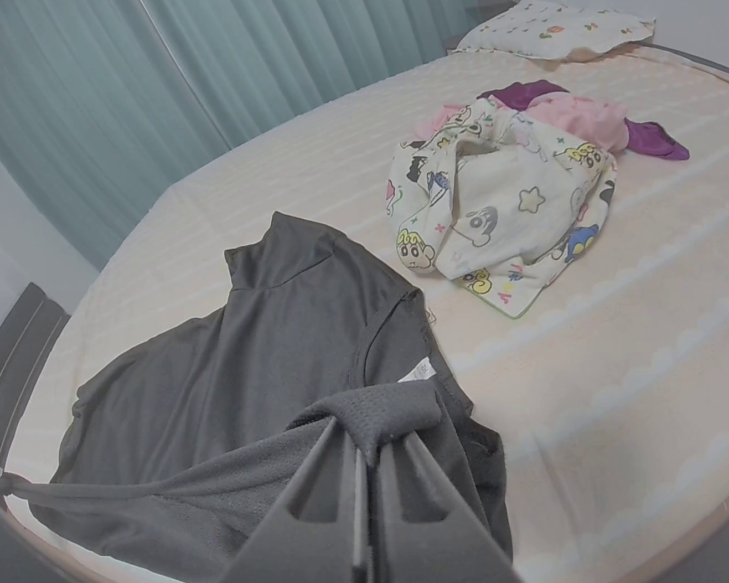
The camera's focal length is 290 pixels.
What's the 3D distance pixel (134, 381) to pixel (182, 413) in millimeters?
143mm
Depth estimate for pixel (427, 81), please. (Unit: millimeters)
768mm
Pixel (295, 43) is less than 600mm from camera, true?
no
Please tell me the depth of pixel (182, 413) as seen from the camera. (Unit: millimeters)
274mm
